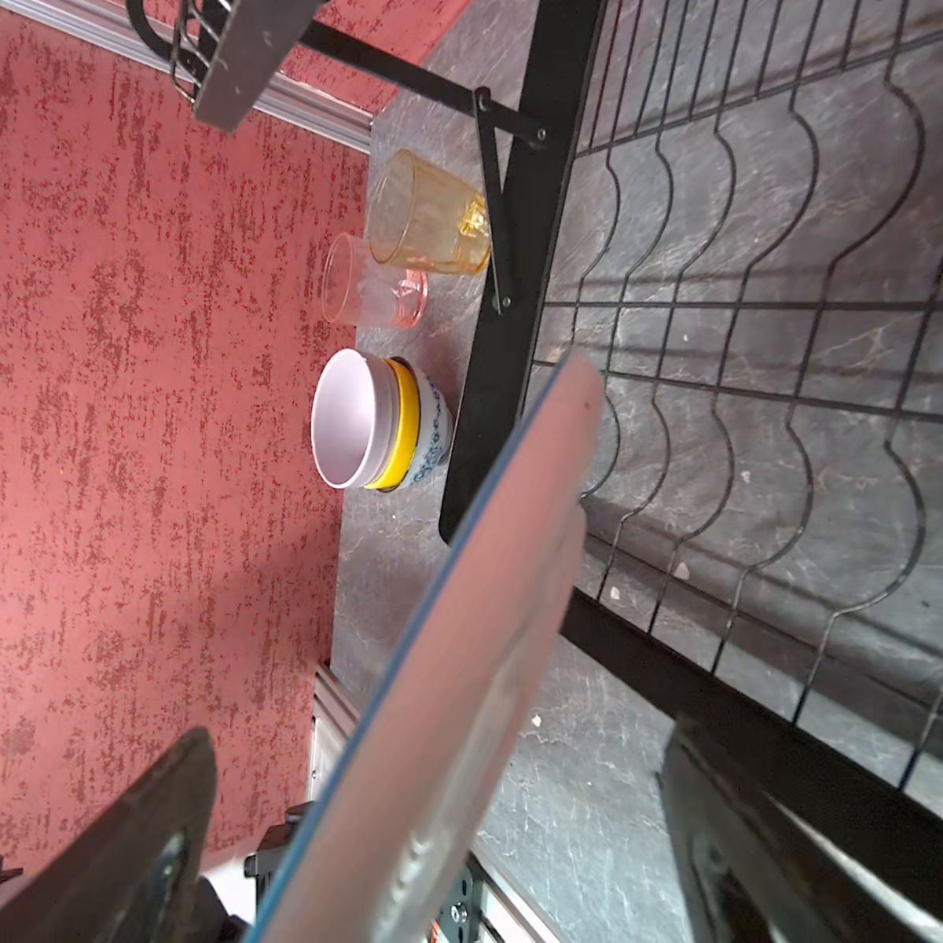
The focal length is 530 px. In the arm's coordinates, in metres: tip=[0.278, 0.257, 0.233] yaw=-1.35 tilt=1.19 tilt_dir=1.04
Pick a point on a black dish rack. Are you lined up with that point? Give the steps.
Black dish rack: at (846, 218)
Going straight down, the gripper lands at: (930, 664)
Gap right in the picture ≈ 0.002 m
Gap up in the picture ≈ 0.171 m
Picture right, in the arm's axes = (cos(yaw), sin(yaw)) = (cos(-1.35), sin(-1.35)) = (0.219, -0.976)
Picture up, in the arm's axes = (-sin(yaw), cos(yaw)) = (0.976, 0.219)
Move = gap right * picture right + gap up * picture up = 0.002 * (0.219, -0.976) + 0.171 * (0.976, 0.219) = (0.167, 0.035) m
Target = tip + move = (0.278, 0.257) + (0.167, 0.035) = (0.445, 0.292) m
Length of the move = sqrt(0.167^2 + 0.035^2) = 0.171 m
Lined up (within 0.02 m)? 0.171 >= 0.02, so no
